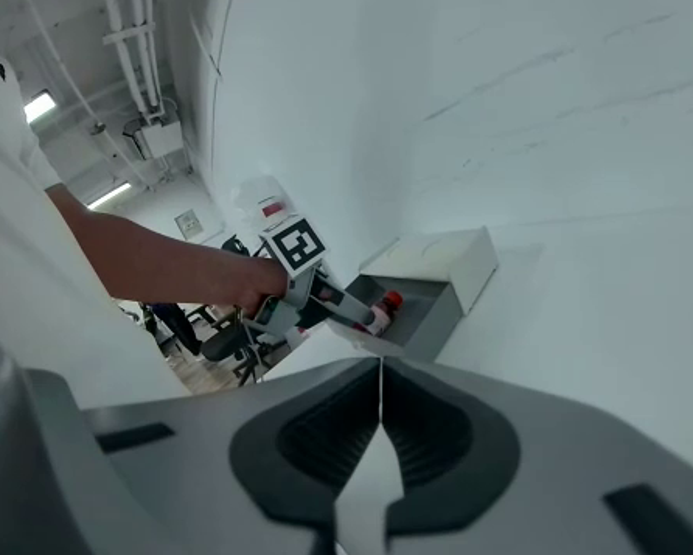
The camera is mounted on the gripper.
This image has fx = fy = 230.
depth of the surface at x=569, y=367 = 15.3 centimetres
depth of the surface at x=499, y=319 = 24.8 centimetres
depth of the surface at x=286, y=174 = 107.7 centimetres
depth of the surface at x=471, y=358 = 23.3 centimetres
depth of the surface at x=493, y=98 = 28.5 centimetres
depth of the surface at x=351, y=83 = 48.4 centimetres
